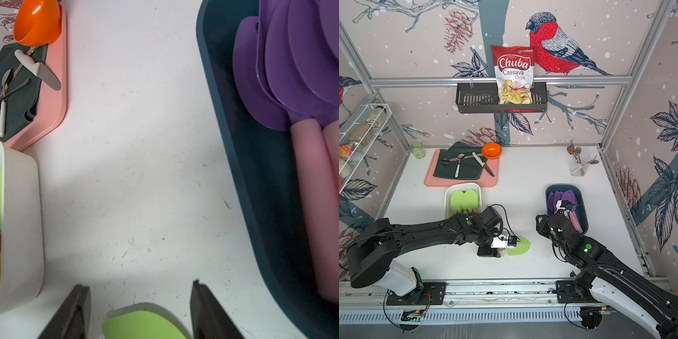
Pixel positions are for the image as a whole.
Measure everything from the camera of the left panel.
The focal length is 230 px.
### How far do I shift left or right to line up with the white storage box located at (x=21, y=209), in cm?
Left by 16.8cm

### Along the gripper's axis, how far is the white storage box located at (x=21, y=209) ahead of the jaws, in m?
About 0.204m

